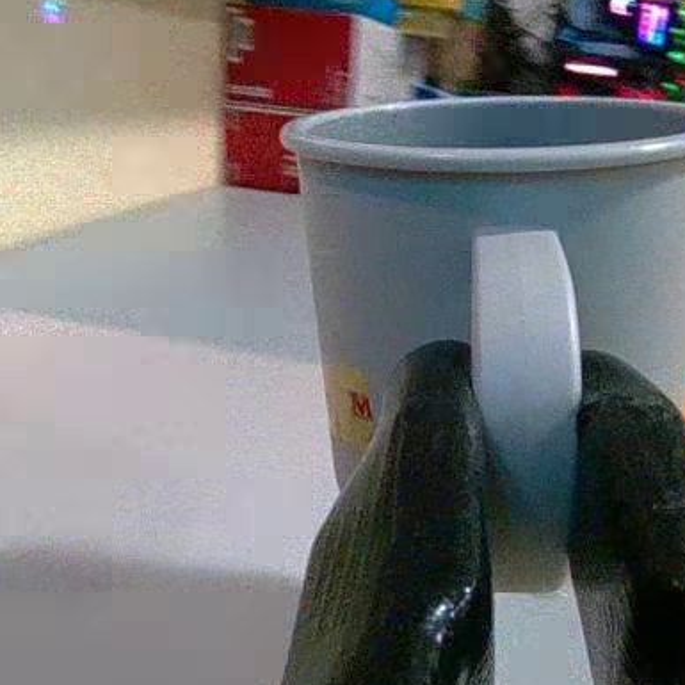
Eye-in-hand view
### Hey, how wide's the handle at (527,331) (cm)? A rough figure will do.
About 1cm

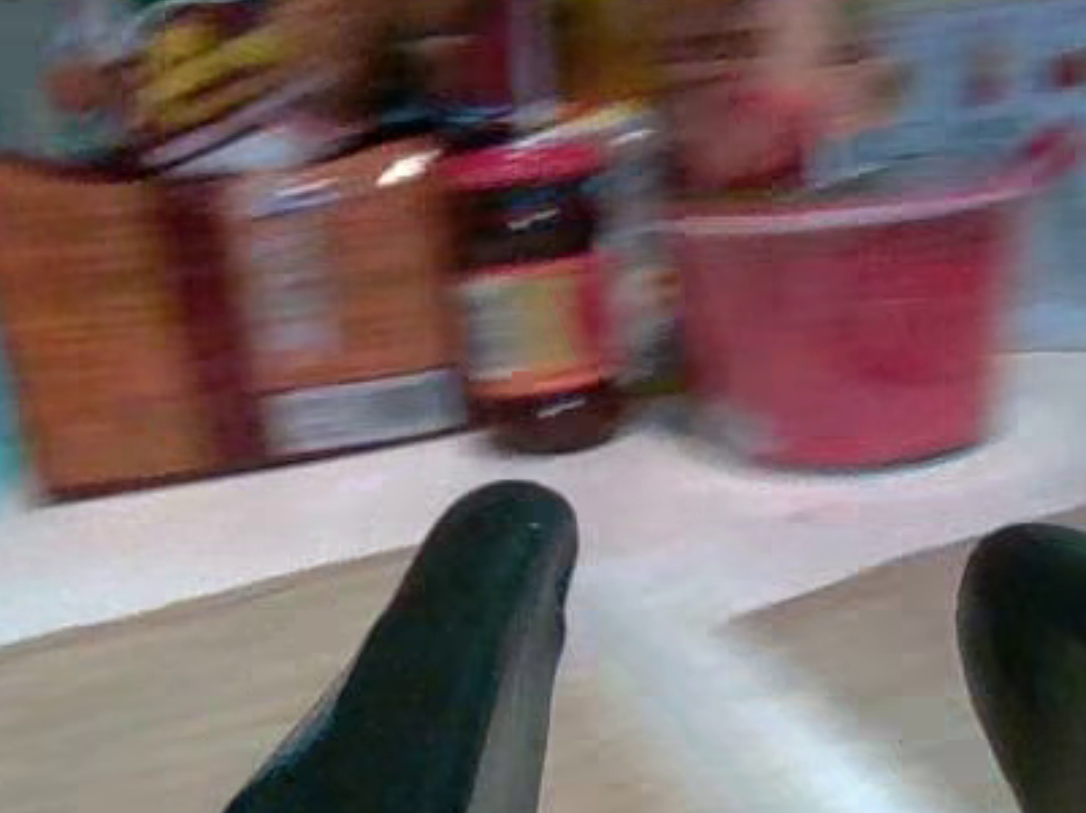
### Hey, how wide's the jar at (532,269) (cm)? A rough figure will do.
About 5cm

